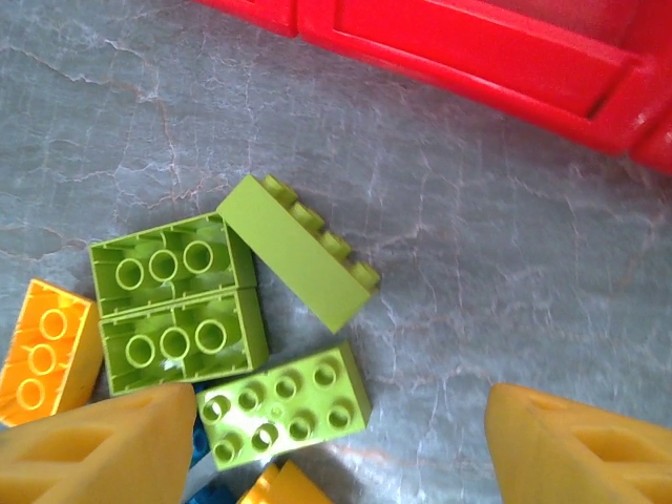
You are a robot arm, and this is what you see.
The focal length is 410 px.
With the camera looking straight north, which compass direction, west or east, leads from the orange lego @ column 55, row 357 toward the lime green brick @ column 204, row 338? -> East.
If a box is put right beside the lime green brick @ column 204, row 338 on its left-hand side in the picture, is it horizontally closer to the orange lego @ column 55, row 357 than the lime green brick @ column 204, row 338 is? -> Yes.
